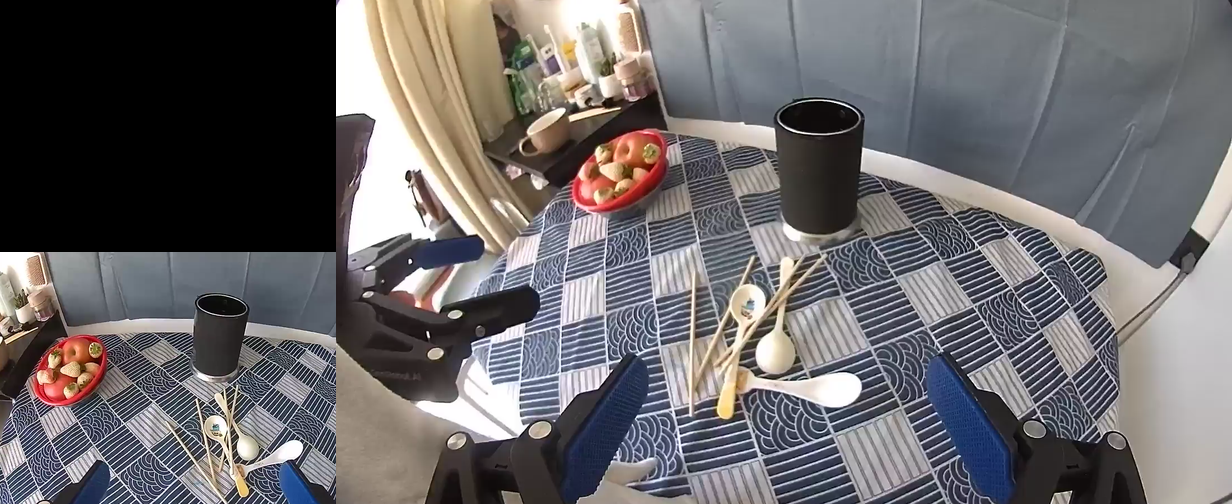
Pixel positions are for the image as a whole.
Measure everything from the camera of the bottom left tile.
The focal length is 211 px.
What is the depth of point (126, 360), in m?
0.498
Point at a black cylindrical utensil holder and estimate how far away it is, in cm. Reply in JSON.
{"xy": [219, 337], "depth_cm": 37.6}
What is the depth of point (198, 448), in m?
0.366
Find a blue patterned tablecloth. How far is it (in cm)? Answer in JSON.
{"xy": [132, 454], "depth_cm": 35.3}
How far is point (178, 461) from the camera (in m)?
0.349
